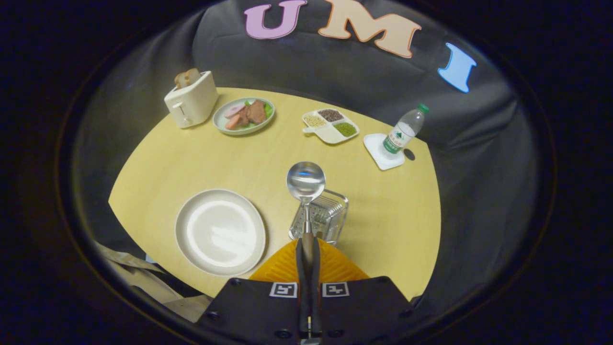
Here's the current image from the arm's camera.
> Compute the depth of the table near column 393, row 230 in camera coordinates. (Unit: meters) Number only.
0.34
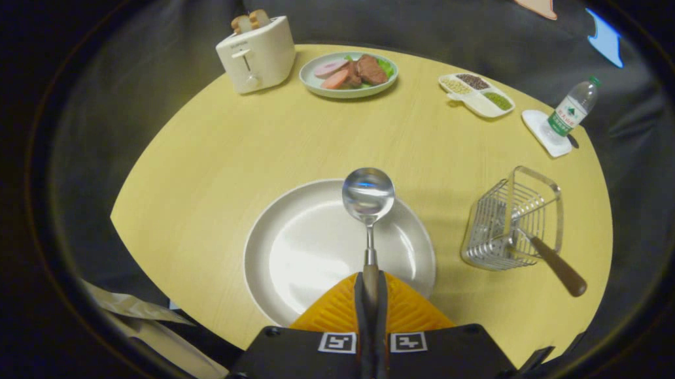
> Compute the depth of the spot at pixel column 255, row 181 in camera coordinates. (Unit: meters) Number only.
0.31
